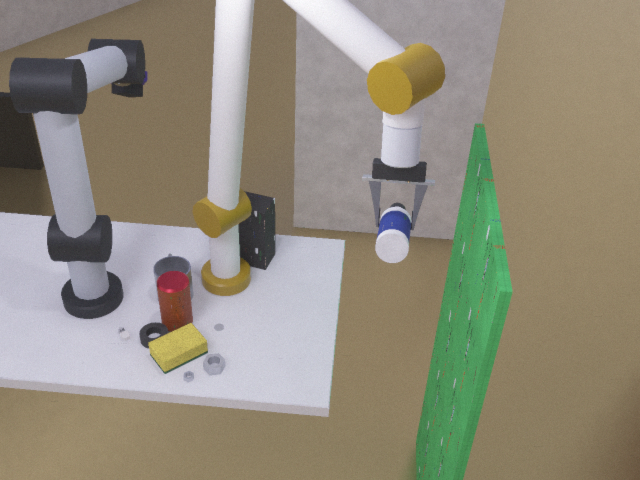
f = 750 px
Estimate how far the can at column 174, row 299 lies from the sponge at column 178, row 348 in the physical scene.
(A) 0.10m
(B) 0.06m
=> A
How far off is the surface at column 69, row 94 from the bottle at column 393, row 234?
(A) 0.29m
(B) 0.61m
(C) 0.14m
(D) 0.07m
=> B
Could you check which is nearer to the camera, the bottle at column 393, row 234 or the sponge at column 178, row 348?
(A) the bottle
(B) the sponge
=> A
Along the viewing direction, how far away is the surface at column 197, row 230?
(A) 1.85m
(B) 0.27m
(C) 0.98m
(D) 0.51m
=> A
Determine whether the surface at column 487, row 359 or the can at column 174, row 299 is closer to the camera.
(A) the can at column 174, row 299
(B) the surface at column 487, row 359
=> B
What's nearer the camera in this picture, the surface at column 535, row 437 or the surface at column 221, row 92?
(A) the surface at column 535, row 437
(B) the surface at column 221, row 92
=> B
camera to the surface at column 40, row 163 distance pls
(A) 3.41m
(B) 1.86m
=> A
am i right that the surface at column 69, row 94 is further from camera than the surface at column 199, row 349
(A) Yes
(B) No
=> B
